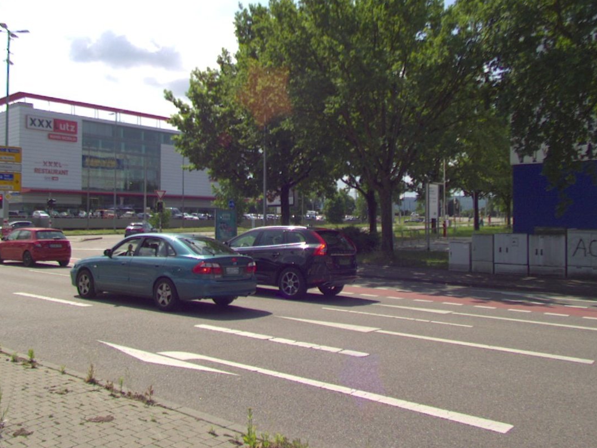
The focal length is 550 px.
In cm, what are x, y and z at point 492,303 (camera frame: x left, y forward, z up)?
(-458, 1375, -182)

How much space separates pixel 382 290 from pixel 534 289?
15.6 feet

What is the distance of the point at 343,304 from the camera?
40.3 feet

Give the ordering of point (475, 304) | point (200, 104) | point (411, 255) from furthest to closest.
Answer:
point (200, 104) → point (411, 255) → point (475, 304)

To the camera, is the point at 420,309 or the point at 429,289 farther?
the point at 429,289

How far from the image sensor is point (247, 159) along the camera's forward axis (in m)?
33.8

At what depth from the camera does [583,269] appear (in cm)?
1935

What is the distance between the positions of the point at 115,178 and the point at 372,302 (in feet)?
155

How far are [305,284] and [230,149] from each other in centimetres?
2197

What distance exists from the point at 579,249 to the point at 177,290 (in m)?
14.9

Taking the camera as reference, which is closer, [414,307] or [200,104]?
[414,307]

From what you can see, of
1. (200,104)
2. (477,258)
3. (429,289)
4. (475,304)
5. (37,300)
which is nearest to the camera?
(37,300)

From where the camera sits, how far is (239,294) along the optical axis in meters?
9.45

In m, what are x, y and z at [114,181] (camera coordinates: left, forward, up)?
(18.83, 55.19, 4.22)

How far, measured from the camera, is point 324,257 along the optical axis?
12006mm

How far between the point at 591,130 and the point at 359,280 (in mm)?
15097

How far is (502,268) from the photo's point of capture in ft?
68.6

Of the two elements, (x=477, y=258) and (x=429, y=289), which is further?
(x=477, y=258)

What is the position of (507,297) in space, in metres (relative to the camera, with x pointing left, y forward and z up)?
(-5.40, 15.05, -1.86)

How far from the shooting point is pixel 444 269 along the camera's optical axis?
73.3 ft

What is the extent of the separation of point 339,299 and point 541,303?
192 inches

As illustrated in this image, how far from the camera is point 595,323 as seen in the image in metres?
10.7

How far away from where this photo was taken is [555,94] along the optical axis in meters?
19.8
